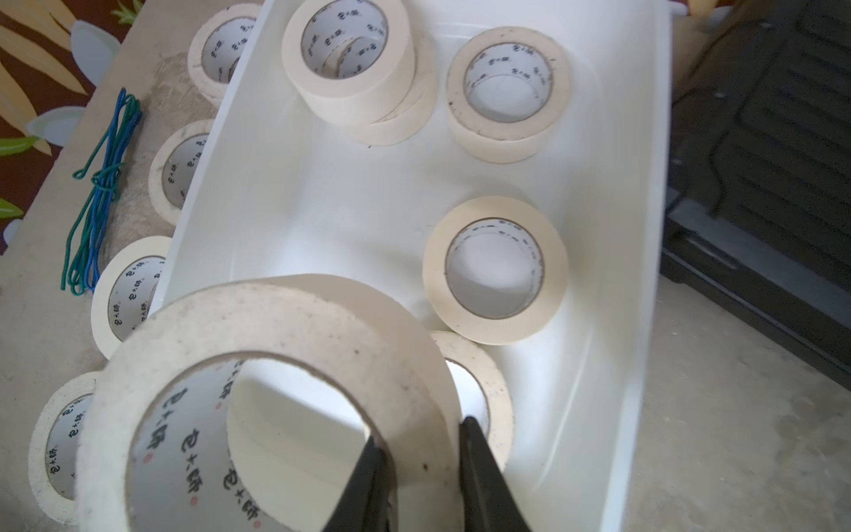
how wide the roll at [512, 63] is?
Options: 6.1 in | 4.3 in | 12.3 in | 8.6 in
4.3 in
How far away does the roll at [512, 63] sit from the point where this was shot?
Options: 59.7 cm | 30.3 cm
30.3 cm
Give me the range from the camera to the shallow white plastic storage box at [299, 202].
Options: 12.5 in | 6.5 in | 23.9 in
12.5 in
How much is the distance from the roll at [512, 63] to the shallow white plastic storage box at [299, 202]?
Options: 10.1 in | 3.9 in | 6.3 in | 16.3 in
10.1 in
